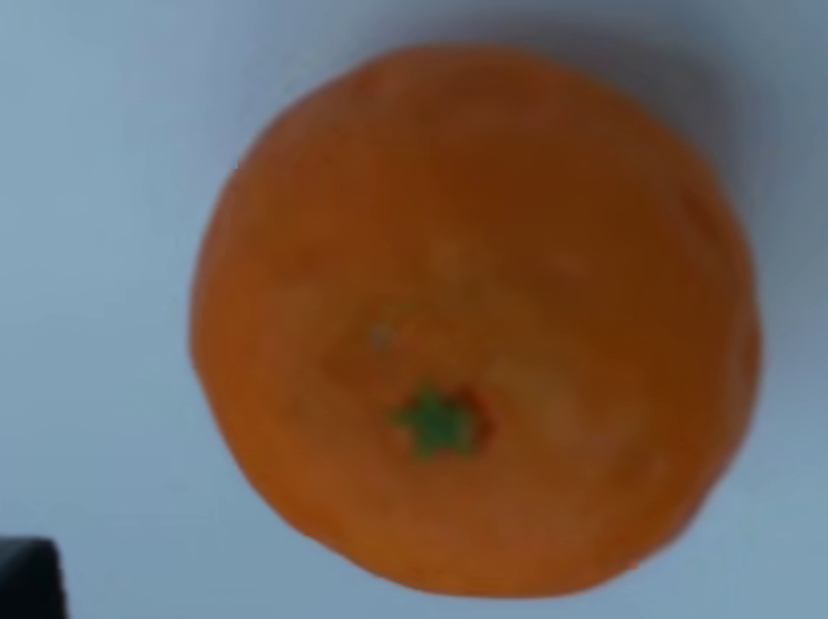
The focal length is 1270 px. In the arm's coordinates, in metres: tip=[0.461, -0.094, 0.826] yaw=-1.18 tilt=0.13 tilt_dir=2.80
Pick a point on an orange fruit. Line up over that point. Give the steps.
Orange fruit: pixel (474, 324)
Going straight down, the gripper lands at: (547, 395)
Gap right in the picture ≈ -0.009 m
Gap up in the picture ≈ 0.008 m
Picture right, in the arm's axes = (cos(yaw), sin(yaw)) = (cos(-1.18), sin(-1.18)) = (0.381, -0.925)
Picture up, in the arm's axes = (-sin(yaw), cos(yaw)) = (0.925, 0.381)
Move = gap right × picture right + gap up × picture up = -0.009 × (0.381, -0.925) + 0.008 × (0.925, 0.381) = (0.004, 0.011) m
Goal = tip + move = (0.461, -0.094) + (0.004, 0.011) = (0.465, -0.083) m
Distance to move = √(0.004² + 0.011²) = 0.012 m
Lined up before moving (within 0.02 m)? 0.012 < 0.02, so yes
